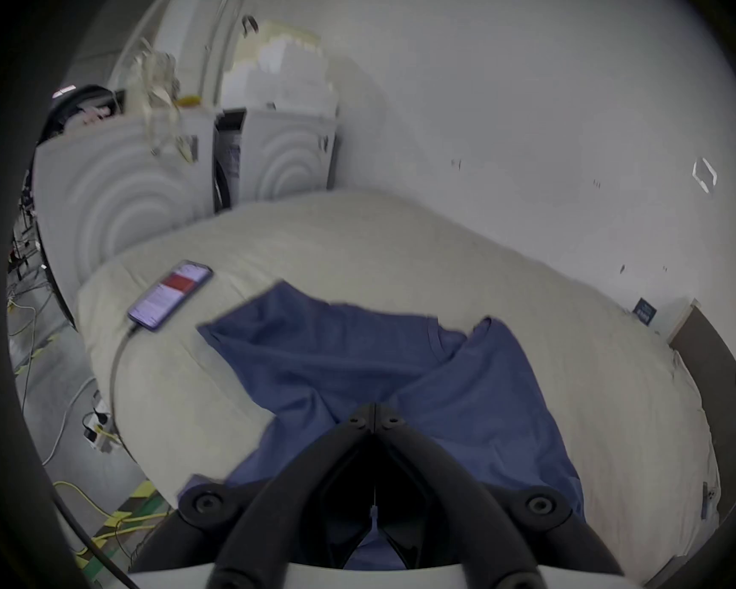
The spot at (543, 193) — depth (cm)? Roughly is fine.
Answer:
Approximately 83 centimeters
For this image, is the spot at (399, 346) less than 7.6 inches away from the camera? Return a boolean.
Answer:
False
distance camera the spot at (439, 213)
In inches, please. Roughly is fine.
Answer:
Approximately 44 inches
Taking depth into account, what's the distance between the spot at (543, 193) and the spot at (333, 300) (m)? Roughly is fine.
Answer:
Approximately 1.04 meters
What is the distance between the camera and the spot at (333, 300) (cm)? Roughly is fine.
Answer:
Approximately 39 centimeters
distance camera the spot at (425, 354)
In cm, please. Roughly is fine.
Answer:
Approximately 34 centimeters
